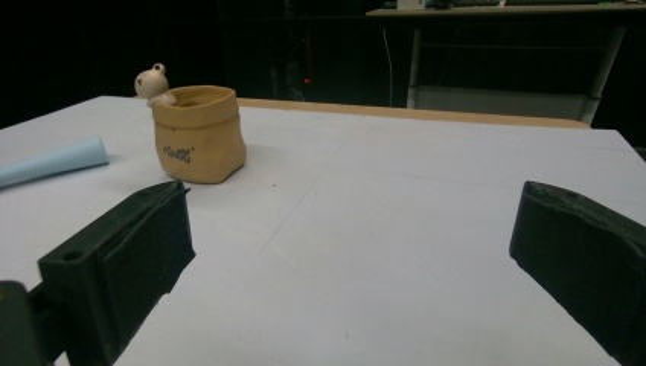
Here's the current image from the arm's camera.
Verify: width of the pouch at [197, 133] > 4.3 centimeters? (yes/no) yes
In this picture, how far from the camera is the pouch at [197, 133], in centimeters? 28.9
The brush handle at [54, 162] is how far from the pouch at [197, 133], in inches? 7.0
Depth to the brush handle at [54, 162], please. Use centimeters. 33.9
